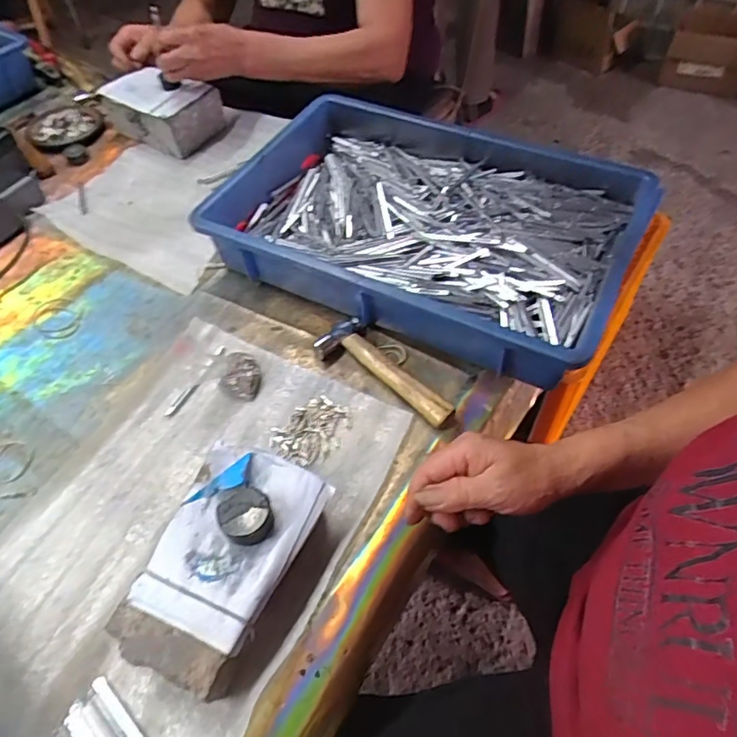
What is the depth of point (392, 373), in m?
0.516
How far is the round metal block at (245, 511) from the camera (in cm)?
40.4
